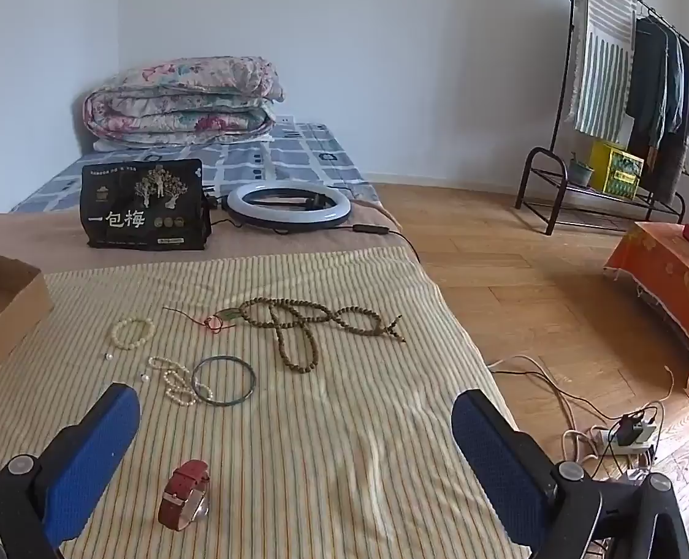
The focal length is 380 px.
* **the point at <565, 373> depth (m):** 0.902
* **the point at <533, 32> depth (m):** 1.608
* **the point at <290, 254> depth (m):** 0.625
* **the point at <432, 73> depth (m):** 1.700
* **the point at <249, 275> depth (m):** 0.552
